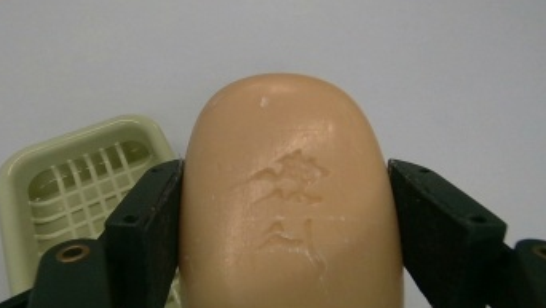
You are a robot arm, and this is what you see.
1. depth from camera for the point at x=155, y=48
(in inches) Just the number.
10.5
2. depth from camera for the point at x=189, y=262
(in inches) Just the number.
3.1
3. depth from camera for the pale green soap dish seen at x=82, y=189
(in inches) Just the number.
7.2
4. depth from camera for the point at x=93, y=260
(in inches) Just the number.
2.4
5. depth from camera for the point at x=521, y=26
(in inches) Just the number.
12.8
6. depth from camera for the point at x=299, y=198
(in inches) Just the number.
3.2
